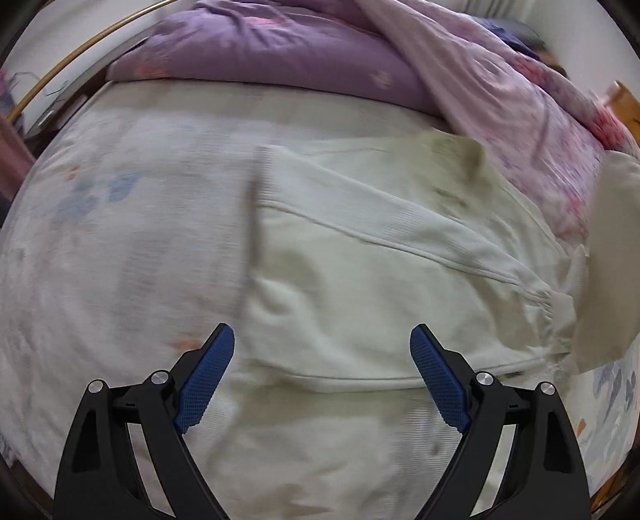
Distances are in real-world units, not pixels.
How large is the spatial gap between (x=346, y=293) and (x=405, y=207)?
0.107m

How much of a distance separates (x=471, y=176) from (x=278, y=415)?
339 millimetres

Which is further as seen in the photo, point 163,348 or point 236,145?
point 236,145

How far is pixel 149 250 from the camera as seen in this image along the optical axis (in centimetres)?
18.9

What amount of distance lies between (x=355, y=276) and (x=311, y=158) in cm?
12.9

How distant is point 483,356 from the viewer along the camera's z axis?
0.602ft

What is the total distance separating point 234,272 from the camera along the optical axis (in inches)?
7.62

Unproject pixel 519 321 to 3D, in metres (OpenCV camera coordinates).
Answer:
(0.216, 0.068, 0.202)

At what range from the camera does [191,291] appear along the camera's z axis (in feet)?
0.597

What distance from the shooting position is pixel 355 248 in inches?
8.18

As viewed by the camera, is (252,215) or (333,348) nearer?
(333,348)

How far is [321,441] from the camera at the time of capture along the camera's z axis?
0.481ft

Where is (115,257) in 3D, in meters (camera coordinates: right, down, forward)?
(-0.195, -0.002, 0.180)

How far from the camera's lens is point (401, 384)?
0.169 m

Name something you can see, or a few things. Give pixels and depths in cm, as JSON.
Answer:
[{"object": "bed sheet", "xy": [117, 249], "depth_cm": 18.4}, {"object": "cream sweatshirt", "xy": [362, 290], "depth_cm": 19.4}]

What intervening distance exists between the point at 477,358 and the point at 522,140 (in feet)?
1.187

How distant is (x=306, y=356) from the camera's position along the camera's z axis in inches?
6.69

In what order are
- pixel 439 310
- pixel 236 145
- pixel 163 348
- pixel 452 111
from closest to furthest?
1. pixel 163 348
2. pixel 439 310
3. pixel 236 145
4. pixel 452 111
